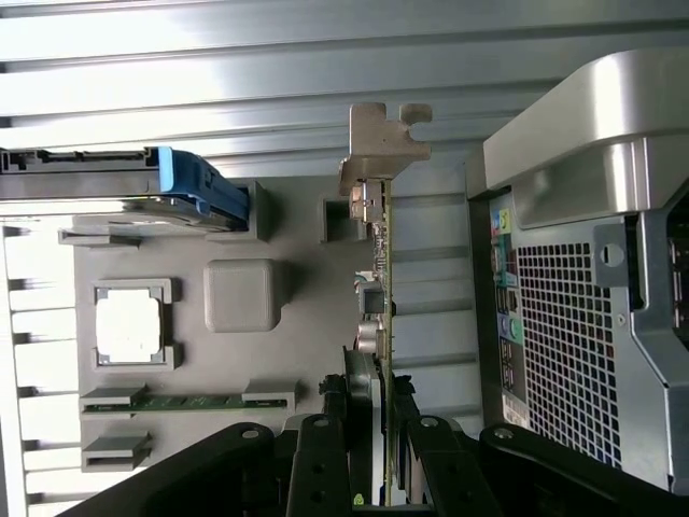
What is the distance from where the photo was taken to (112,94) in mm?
312

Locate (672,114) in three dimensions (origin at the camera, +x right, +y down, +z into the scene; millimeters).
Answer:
(114, -52, 145)

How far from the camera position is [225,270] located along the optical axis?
167 millimetres

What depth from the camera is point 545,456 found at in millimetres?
92

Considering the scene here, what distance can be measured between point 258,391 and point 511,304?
0.178 meters

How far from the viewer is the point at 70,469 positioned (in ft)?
1.031

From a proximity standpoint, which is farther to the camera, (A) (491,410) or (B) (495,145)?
(A) (491,410)

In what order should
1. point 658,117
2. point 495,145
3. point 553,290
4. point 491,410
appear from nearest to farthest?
point 658,117 < point 553,290 < point 495,145 < point 491,410

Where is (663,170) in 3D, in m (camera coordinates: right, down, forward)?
(0.114, -0.033, 0.149)

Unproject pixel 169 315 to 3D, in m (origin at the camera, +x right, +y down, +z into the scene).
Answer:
(-0.125, 0.037, 0.304)

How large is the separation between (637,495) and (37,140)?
1.288 ft

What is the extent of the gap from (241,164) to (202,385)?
164 mm

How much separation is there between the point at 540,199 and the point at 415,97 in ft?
0.434

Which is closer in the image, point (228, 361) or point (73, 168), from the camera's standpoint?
point (73, 168)

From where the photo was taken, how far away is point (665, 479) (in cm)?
15.0

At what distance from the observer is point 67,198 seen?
157 mm

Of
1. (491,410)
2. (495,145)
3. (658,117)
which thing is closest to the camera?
(658,117)

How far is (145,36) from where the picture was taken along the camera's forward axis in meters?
0.311

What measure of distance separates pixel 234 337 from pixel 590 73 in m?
0.260

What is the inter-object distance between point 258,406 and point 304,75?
238mm

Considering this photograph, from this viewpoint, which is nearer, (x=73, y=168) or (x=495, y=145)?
(x=73, y=168)

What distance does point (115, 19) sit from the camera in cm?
31.0

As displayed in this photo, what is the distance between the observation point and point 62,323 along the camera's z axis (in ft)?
1.023
